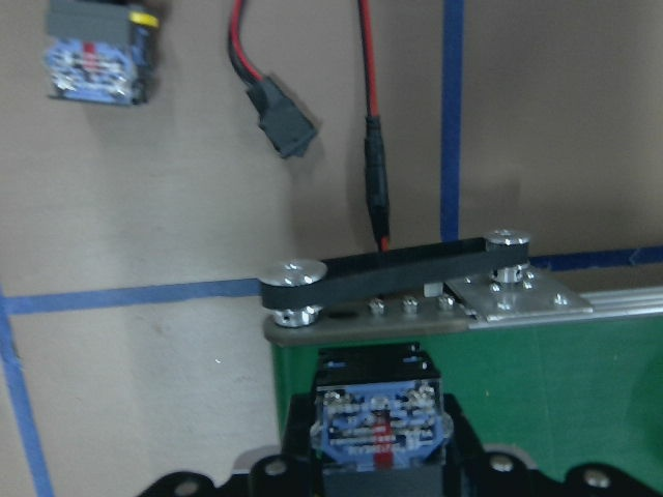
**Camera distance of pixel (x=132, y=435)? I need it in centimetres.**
27.5

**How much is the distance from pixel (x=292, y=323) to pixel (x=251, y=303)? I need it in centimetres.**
7.6

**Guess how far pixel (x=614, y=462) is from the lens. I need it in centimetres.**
21.8

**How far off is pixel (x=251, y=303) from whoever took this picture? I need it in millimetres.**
259

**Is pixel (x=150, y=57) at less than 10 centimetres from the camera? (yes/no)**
no

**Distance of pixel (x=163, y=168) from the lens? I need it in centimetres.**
23.6

